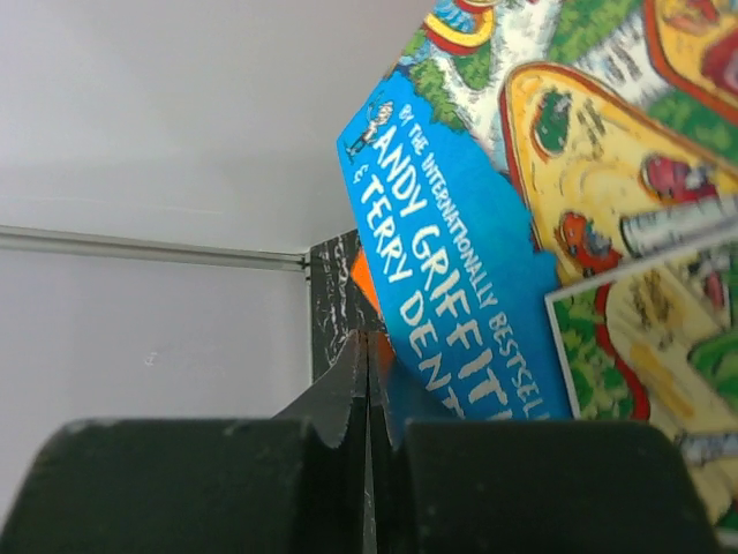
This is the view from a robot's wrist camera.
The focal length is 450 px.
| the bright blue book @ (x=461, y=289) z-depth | 119 mm |
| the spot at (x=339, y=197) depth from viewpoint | 619 mm |
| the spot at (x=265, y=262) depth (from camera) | 927 mm |
